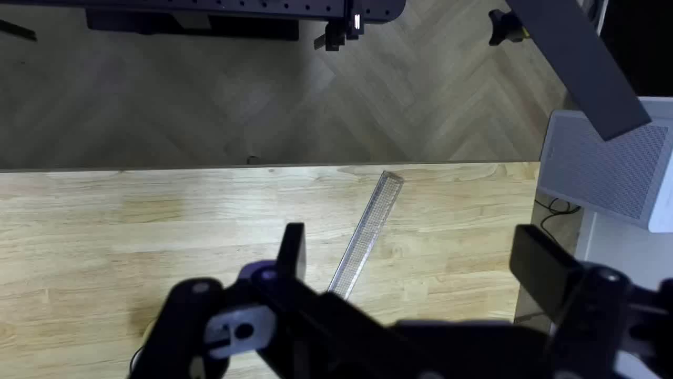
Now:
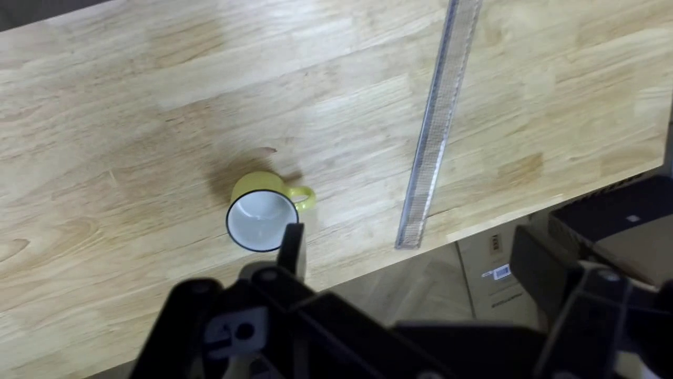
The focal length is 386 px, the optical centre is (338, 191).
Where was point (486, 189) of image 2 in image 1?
hidden
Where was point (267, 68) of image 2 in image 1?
[209, 239]
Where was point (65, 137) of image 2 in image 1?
[20, 256]
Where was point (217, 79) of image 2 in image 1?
[166, 239]
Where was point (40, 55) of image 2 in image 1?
[29, 194]
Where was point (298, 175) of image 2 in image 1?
hidden
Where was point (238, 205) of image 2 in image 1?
hidden
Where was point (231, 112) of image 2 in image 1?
[169, 264]
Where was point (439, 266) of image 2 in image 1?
out of view
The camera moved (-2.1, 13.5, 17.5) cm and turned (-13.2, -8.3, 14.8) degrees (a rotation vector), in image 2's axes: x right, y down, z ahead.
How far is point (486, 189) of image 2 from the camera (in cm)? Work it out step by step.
Same point in image 1: hidden, so can't triangulate
Depth ≈ 68.2 cm
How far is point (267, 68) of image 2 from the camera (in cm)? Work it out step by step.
Same point in image 1: (209, 239)
Lens distortion: small
With the camera's turn undone = (209, 239) rotated by (13.2, 8.3, -14.8) degrees = (274, 173)
Disparity in y = 173 − 68 = 105 px
Pixels from centre = 173 − 191 = -18 px
Depth = (focal length × move down − pixels from centre × move ahead) / disparity = (386 × 13.5 − (-18) × 17.5) / 105 = (5211 − (-315)) / 105 = 5526 / 105 = 52.6 cm
